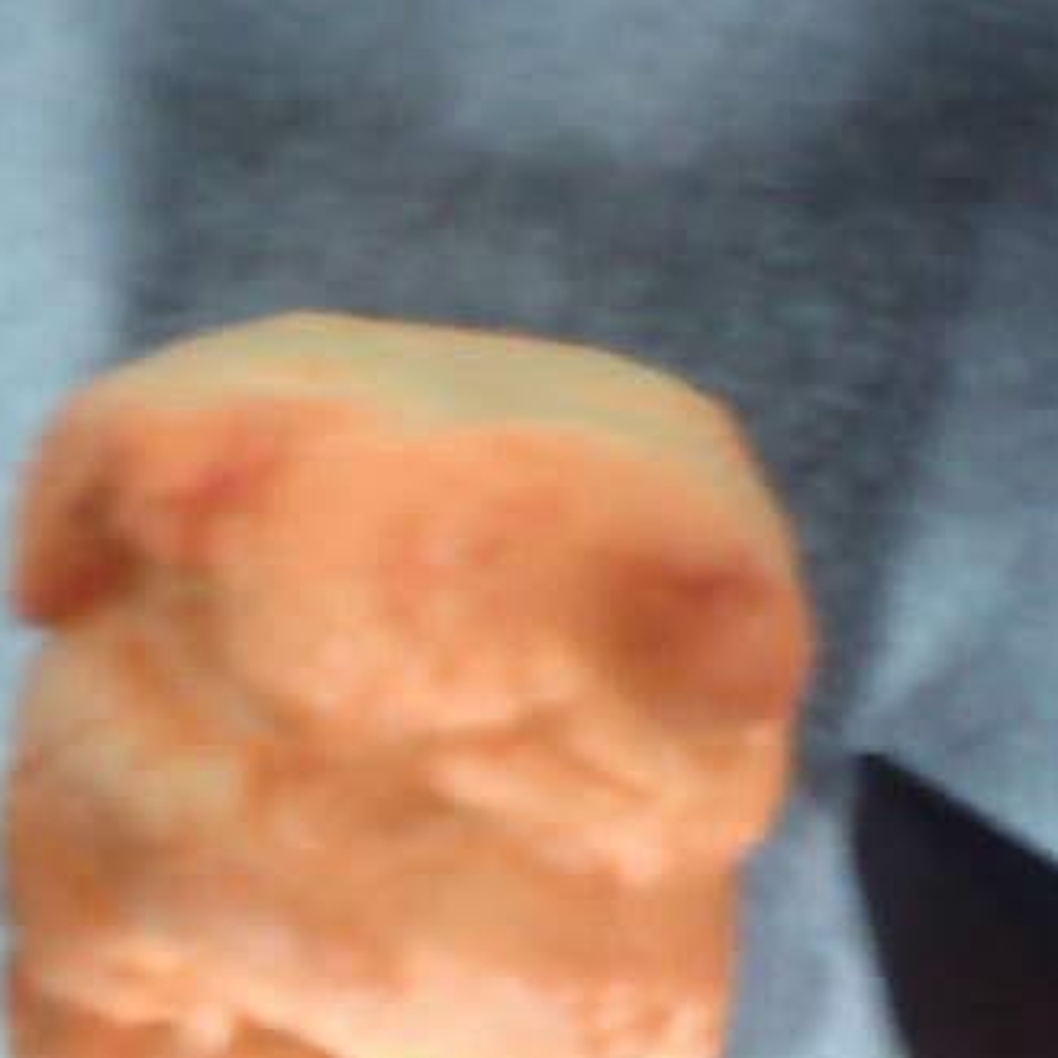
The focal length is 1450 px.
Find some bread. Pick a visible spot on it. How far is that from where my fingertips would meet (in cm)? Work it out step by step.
Where the fingertips would meet: at (389, 806), depth ≈ 12.3 cm
Bread: at (420, 672), depth ≈ 8.8 cm
Forward = object depth − fingertip depth = 8.8 − 12.3 = -3.5 cm
Right of the fingertips ≈ 0.2 cm
Down from the fingertips ≈ -1.7 cm
Distance = √(forward² + right² + down²) = √((-3.5)² + 0.2² + (-1.7)²) = 3.9 cm
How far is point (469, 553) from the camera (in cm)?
8.6
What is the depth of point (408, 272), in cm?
12.3
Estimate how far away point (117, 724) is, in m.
0.10
